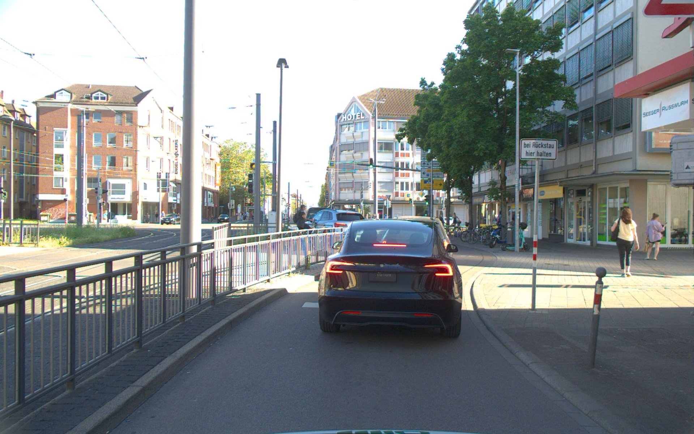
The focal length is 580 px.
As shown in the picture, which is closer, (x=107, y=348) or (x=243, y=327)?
(x=107, y=348)

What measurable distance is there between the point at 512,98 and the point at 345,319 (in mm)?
22777

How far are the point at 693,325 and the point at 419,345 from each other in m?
4.06

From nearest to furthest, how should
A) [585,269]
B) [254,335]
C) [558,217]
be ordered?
[254,335], [585,269], [558,217]

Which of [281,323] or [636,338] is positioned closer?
[636,338]

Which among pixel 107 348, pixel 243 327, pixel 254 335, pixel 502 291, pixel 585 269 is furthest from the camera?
pixel 585 269

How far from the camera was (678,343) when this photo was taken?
22.5 feet

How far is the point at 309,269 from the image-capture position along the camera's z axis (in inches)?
562

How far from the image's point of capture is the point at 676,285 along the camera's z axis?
43.6 ft

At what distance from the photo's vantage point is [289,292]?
36.5 feet

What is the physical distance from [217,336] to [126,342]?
1.41 m

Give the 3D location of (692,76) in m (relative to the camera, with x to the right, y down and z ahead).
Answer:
(4.80, -1.85, 8.25)

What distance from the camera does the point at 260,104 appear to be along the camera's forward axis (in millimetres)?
25883

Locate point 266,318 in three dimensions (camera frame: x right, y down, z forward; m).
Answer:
(-1.26, 1.46, 8.50)

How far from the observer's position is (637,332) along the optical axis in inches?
298

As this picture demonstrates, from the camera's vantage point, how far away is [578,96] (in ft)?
104

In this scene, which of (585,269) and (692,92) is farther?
(585,269)

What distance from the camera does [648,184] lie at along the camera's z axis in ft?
84.0

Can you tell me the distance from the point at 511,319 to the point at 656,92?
4.12 m

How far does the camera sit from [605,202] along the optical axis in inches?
1152

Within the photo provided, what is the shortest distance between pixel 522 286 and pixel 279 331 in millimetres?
6637

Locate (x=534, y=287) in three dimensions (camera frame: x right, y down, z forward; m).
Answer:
(3.91, 1.51, 12.55)

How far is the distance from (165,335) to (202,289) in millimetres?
1478
